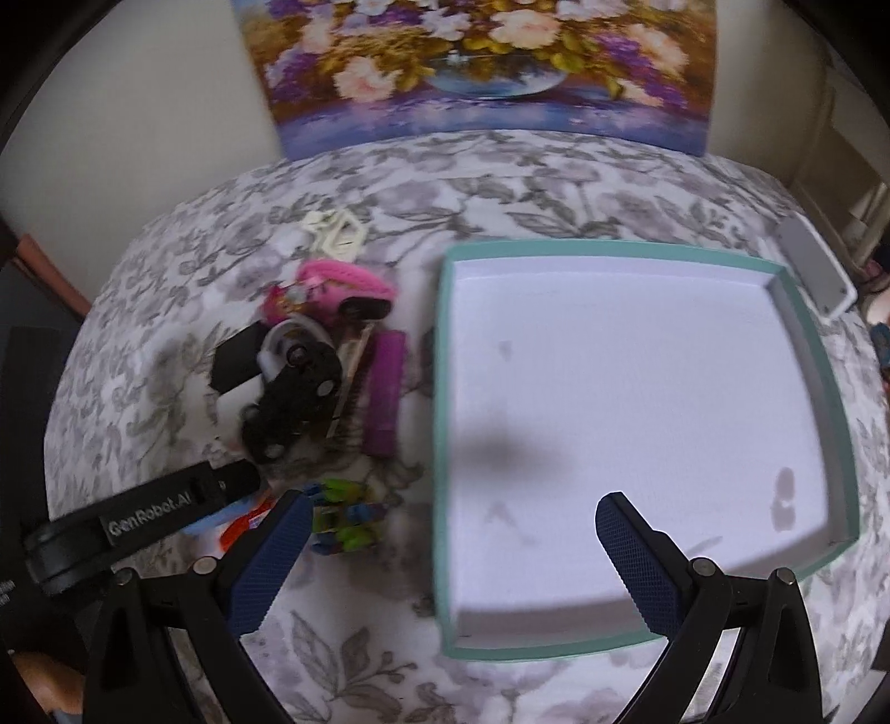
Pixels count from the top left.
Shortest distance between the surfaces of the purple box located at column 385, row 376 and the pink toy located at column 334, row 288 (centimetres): 1.0 cm
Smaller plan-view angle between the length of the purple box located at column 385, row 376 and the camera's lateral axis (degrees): 88 deg
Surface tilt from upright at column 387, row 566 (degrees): 90 deg
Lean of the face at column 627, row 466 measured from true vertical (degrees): 90 deg
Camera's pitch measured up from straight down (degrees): 30 deg
